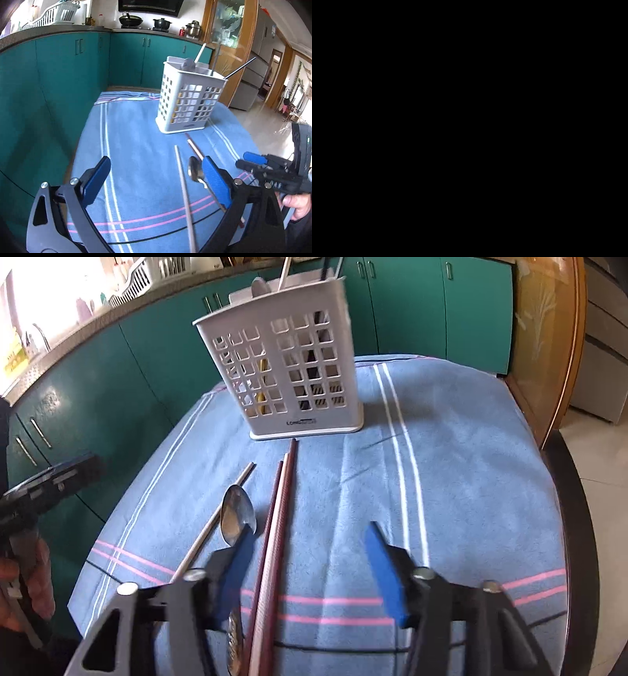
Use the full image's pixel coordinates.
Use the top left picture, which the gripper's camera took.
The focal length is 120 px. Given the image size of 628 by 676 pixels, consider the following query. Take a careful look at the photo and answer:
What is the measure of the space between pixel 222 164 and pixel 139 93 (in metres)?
0.35

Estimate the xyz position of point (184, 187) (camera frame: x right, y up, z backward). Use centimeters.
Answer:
(5.1, -11.7, -19.4)

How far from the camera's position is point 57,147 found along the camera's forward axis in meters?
0.47

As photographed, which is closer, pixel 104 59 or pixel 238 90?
pixel 104 59

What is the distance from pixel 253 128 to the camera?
1368 millimetres

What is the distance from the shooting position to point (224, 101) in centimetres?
111.7

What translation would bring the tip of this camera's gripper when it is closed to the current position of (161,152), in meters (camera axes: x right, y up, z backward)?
(0.011, -0.027, -0.122)

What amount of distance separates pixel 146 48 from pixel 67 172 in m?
1.42

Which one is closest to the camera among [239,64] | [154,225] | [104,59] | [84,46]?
[154,225]

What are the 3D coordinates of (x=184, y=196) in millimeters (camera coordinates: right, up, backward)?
(51, -130, -179)

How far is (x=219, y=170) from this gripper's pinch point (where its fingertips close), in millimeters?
71

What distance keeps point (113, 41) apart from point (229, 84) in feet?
4.51

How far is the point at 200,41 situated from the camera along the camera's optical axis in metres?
1.50

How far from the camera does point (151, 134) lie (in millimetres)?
286

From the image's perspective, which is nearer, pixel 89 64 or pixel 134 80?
pixel 89 64

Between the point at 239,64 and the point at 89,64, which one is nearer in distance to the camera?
the point at 89,64

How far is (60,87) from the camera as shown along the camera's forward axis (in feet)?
1.49

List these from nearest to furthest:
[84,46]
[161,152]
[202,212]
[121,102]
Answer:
[202,212] < [161,152] < [121,102] < [84,46]

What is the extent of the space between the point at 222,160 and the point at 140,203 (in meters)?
0.22

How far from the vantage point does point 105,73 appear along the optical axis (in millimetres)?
1206

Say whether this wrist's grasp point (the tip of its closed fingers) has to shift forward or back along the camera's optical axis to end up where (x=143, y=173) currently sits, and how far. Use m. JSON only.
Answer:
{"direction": "forward", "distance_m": 0.078}

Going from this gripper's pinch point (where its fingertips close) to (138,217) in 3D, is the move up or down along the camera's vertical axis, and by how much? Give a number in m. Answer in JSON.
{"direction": "down", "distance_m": 0.111}

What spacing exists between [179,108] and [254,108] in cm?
279.1

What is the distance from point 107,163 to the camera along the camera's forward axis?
0.318 ft

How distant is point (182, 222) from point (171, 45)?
151.9 centimetres

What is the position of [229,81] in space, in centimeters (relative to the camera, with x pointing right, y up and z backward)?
(76.1, 43.6, -102.0)

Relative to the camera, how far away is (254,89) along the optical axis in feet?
4.60
